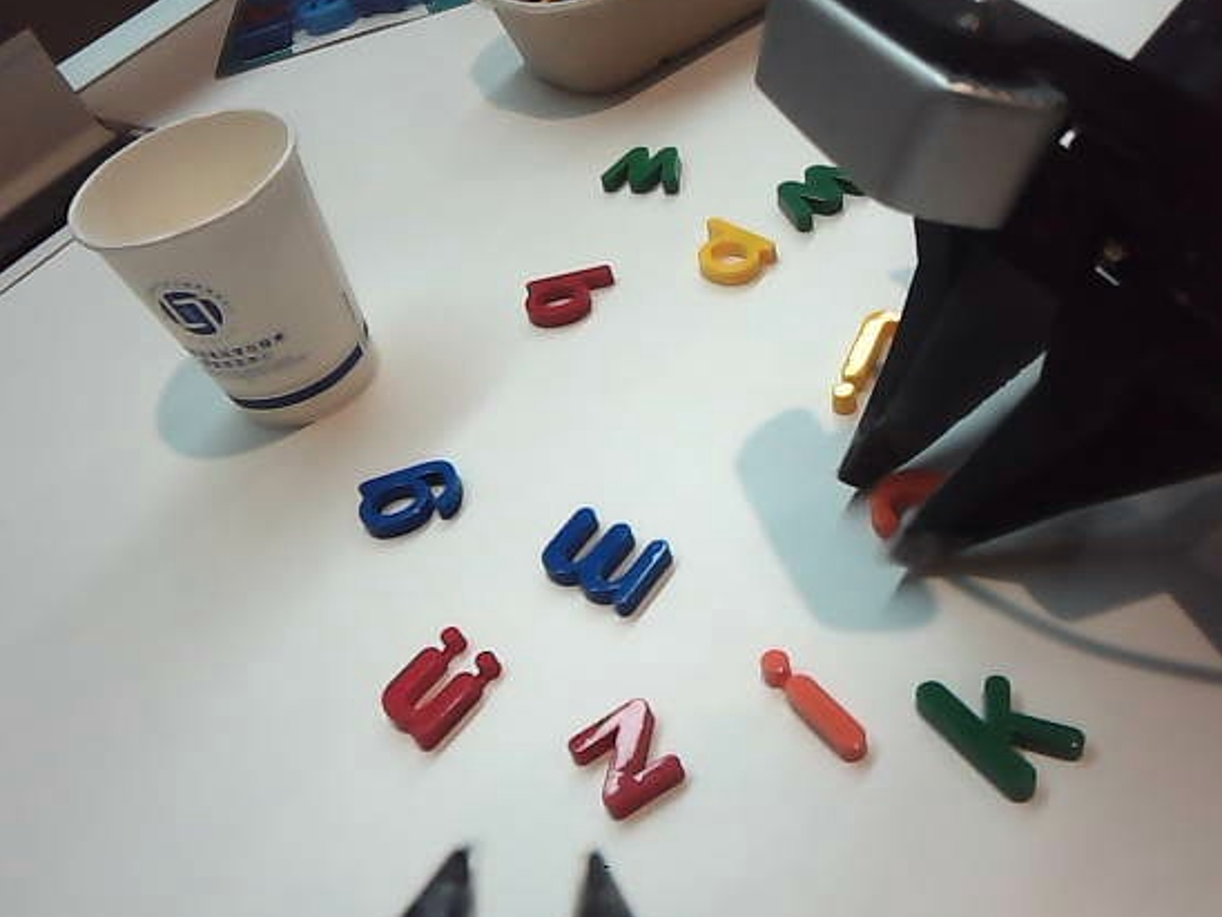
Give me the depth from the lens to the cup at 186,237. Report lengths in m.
0.285
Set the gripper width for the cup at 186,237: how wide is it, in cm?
6.1
